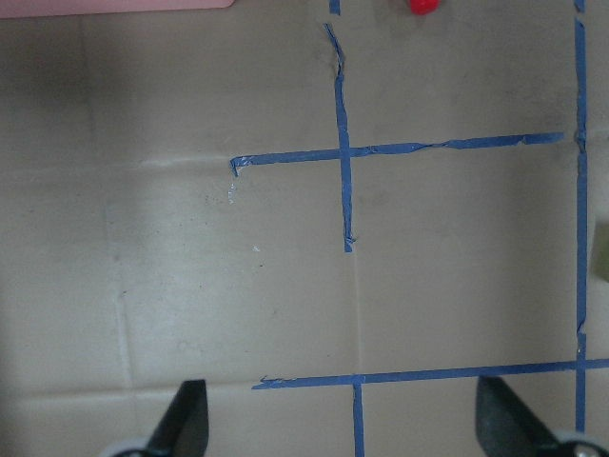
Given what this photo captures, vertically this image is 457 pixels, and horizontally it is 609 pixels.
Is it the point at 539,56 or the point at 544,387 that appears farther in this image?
the point at 544,387

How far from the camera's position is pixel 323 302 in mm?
467

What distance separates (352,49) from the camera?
0.44 m

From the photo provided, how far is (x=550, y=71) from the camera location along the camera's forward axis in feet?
1.43

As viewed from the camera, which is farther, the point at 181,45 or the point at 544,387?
the point at 544,387

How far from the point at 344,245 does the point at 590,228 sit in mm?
252

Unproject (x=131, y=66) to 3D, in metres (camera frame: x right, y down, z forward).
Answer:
(-0.175, -0.162, 0.442)

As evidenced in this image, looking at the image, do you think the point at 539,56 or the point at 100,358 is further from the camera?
the point at 100,358

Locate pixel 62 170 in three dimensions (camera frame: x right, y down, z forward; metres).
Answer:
(-0.252, -0.059, 0.455)

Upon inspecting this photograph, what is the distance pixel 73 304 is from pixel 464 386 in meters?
0.43

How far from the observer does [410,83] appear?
43.9 centimetres

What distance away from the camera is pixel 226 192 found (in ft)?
1.49

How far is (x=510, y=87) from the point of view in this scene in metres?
0.44

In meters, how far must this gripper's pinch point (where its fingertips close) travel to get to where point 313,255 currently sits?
0.30

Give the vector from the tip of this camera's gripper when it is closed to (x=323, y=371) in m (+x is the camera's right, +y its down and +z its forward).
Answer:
(0.006, 0.096, 0.315)

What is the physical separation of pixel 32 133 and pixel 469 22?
45.2 cm

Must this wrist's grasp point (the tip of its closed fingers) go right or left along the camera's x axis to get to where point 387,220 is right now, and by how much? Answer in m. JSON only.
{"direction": "right", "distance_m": 0.072}

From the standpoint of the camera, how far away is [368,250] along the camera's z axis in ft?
1.51

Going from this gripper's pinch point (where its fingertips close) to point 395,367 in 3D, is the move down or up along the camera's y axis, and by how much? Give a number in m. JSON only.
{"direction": "down", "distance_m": 0.091}

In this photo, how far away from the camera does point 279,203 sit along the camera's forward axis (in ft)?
1.49

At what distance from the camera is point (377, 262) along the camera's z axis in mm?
461

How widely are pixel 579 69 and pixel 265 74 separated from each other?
310mm

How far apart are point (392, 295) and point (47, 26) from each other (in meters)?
0.44

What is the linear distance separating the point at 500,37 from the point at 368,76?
0.13 m

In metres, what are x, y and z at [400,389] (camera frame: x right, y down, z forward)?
(0.101, 0.174, 0.476)
